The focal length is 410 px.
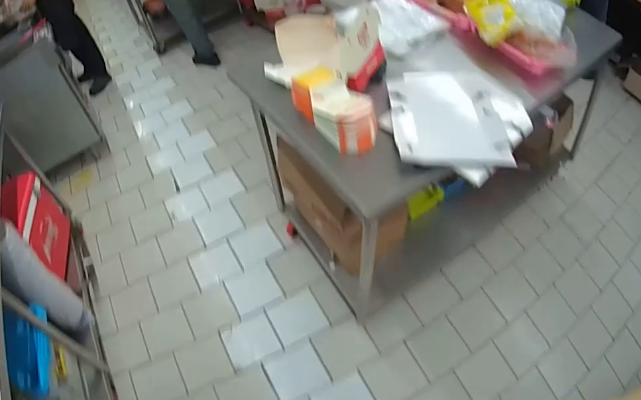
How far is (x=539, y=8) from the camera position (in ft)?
3.54

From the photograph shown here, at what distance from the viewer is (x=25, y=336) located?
98.1 cm

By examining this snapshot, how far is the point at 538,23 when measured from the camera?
1.04m

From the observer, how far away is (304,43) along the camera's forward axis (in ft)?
3.50

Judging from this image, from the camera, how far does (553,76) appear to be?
103.9 centimetres

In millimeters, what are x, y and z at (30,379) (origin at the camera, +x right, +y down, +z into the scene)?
(-833, 557, 905)

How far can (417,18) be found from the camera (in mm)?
1210

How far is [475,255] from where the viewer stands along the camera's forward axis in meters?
1.56

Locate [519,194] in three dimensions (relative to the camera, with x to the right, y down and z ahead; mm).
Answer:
(905, -29, 1665)

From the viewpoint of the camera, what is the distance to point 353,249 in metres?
1.40

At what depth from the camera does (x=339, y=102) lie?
911 millimetres

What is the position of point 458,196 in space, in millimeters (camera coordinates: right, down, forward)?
(570, -16, 1598)

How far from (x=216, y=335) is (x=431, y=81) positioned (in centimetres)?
117.4
